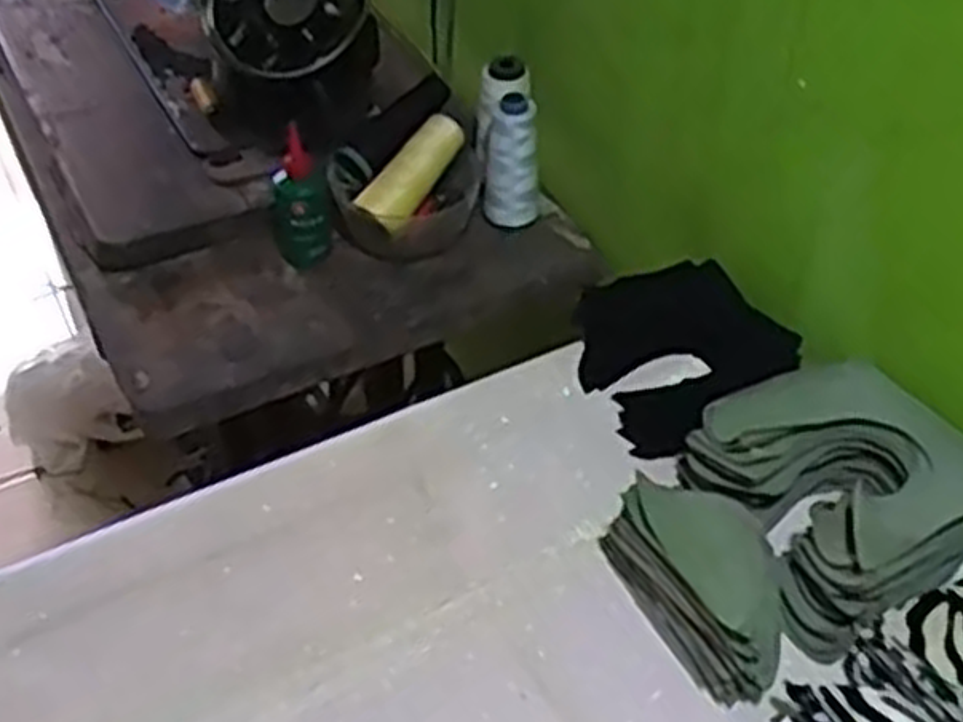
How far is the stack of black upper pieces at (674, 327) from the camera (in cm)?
80.6
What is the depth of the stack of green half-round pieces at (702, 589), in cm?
64.9
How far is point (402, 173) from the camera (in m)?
0.898
